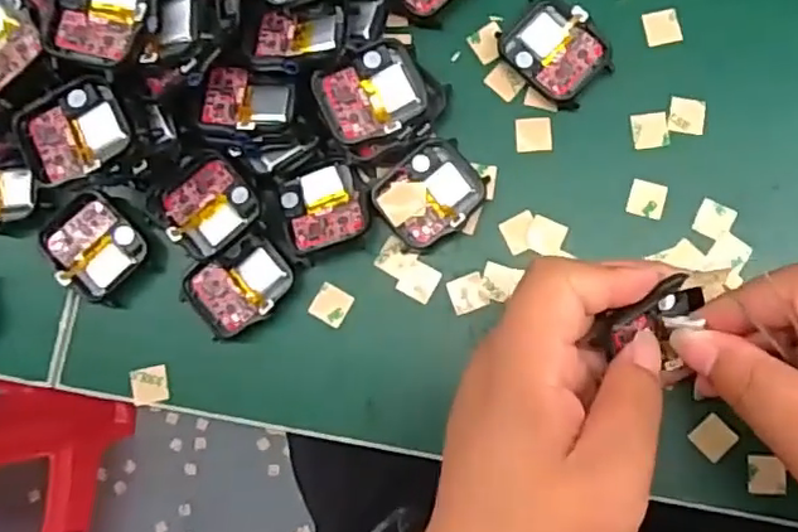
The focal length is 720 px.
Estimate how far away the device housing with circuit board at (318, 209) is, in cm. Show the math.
Endpoints: (283, 222), (364, 194)
Actual size ≈ 3.7 cm
Size in pixels = √((364 - 283)² + (222 - 194)²) = 86 px
Depth = focal length · actual size / size in pixels = 720 · 3.7 / 86 = 31.0 cm
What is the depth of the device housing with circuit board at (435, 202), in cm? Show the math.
Endpoints: (392, 232), (469, 163)
Actual size ≈ 4.5 cm
Size in pixels = √((469 - 392)² + (232 - 163)²) = 103 px
Depth = focal length · actual size / size in pixels = 720 · 4.5 / 103 = 31.5 cm
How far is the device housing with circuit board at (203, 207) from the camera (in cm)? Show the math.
Endpoints: (241, 174), (173, 242)
Actual size ≈ 4.1 cm
Size in pixels = √((241 - 173)² + (242 - 174)²) = 96 px
Depth = focal length · actual size / size in pixels = 720 · 4.1 / 96 = 30.7 cm
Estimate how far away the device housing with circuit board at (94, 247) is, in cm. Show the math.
Endpoints: (58, 214), (126, 282)
Actual size ≈ 4.2 cm
Size in pixels = √((126 - 58)² + (282 - 214)²) = 96 px
Depth = focal length · actual size / size in pixels = 720 · 4.2 / 96 = 31.5 cm
